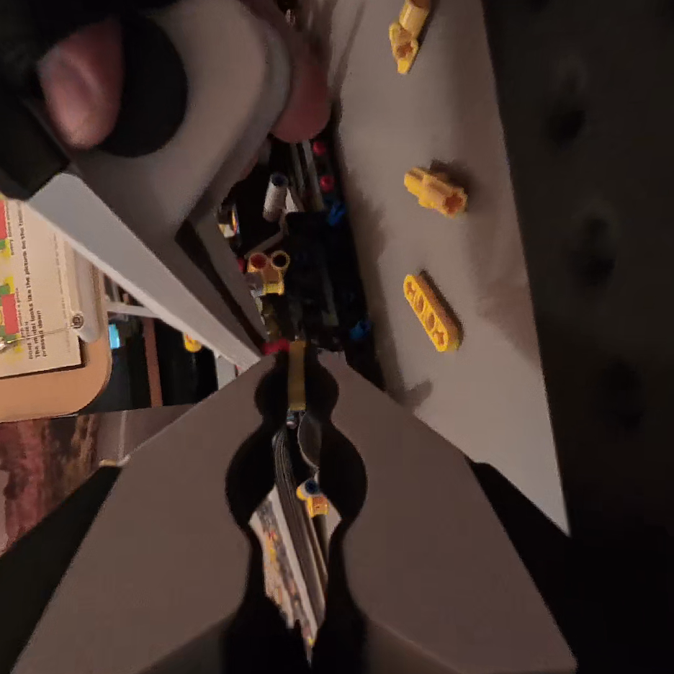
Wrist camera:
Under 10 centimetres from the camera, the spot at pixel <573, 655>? yes
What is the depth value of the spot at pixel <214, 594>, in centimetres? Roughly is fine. Roughly 7 centimetres from the viewpoint.
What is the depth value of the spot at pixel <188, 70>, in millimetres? Looks like 123 millimetres.
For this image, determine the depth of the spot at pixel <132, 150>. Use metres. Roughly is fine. Its depth is about 0.13 metres.
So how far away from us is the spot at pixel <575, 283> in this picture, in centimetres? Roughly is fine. Somewhere near 9 centimetres.
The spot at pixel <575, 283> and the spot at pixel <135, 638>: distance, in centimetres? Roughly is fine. 8 centimetres
